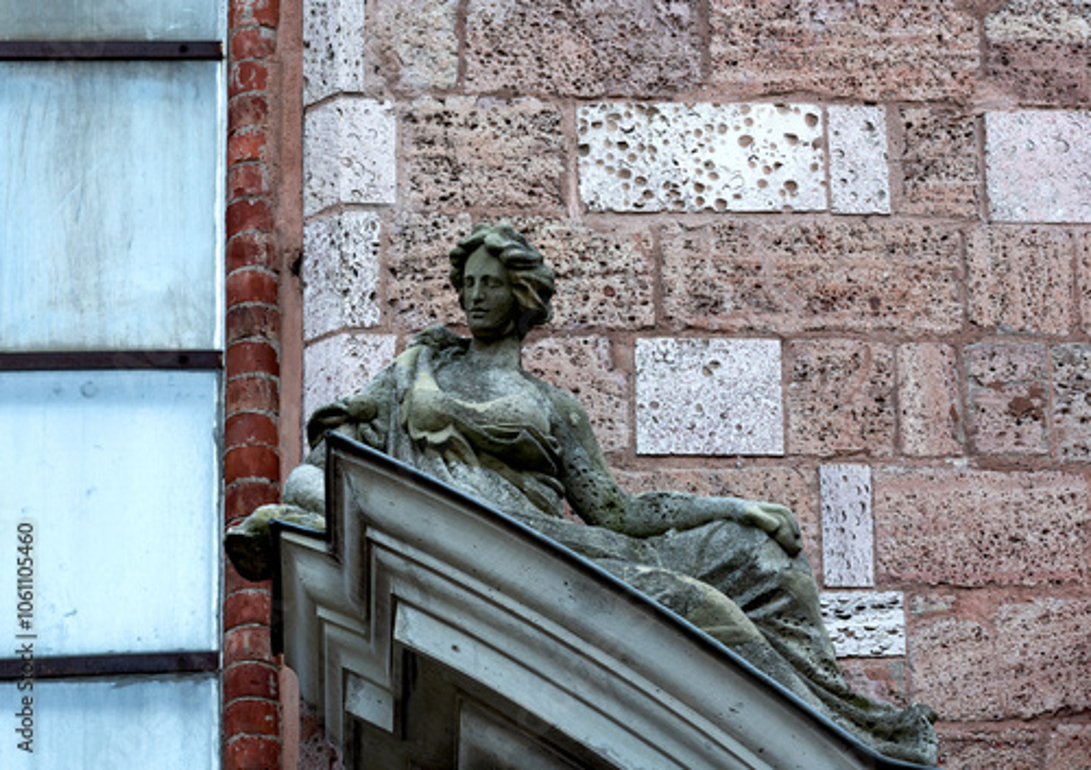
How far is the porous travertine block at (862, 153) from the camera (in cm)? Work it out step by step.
Endpoints: (856, 106), (860, 214)
True size ≈ 25.7 cm
Size in pixels = sqrt((860 - 856)^2 + (214 - 106)^2) = 108 px
Focal length ≈ 4690 px
Depth = focal length * true size / size in pixels = 4690 * 25.7 / 108 = 1116.0 cm
